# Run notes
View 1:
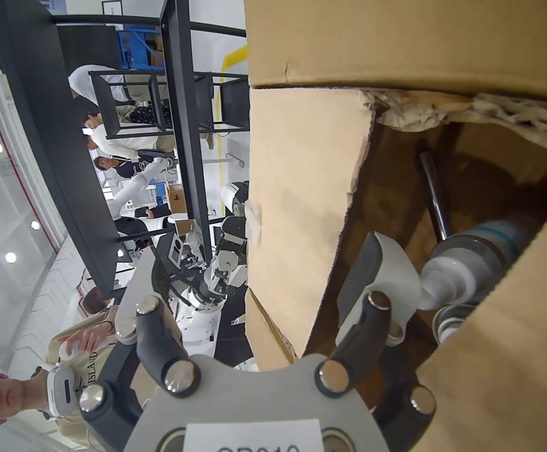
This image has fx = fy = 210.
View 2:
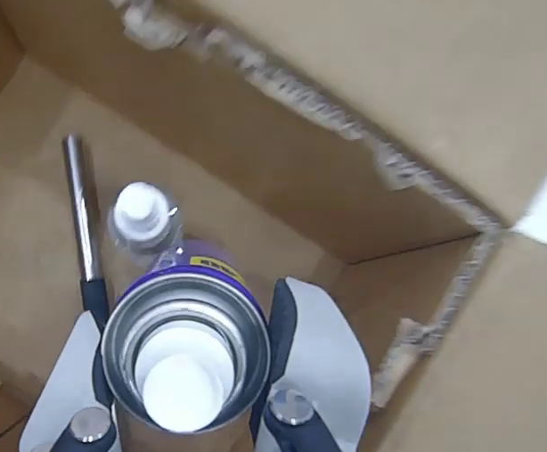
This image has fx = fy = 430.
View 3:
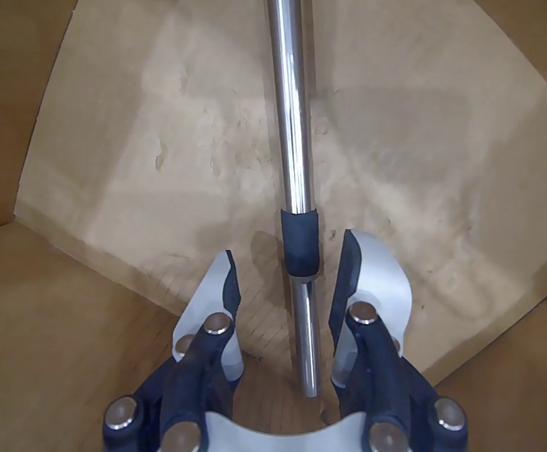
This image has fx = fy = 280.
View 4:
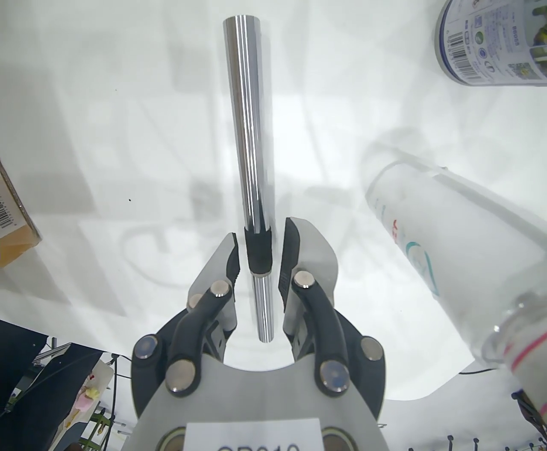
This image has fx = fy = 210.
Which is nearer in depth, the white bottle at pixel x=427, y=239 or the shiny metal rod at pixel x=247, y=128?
The white bottle.
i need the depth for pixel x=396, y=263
Approx. 0.144 m.
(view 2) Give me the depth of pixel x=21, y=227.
Approx. 0.286 m.
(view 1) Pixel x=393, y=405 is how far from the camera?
Approx. 0.062 m.
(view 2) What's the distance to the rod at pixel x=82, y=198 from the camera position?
Approx. 0.291 m.
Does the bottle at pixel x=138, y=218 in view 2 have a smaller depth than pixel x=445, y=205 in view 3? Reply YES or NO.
NO.
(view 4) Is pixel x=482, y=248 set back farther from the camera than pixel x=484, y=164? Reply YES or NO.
NO.
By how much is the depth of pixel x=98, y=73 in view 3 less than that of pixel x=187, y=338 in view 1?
0.279 m.
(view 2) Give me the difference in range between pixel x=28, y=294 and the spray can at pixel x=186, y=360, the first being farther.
Approx. 0.203 m.
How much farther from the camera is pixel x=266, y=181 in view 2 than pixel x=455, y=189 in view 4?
0.207 m.
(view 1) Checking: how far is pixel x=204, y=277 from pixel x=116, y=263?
Approx. 0.551 m.
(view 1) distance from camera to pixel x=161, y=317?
Approx. 0.075 m.
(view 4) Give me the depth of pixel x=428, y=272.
Approx. 0.067 m.
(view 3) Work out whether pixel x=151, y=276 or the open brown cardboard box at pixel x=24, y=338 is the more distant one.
Pixel x=151, y=276.
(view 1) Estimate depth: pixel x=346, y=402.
Approx. 0.051 m.
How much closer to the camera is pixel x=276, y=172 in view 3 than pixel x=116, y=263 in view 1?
0.574 m.
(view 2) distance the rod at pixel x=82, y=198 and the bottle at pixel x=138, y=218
Approx. 0.127 m.
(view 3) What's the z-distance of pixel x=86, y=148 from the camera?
Approx. 0.146 m.
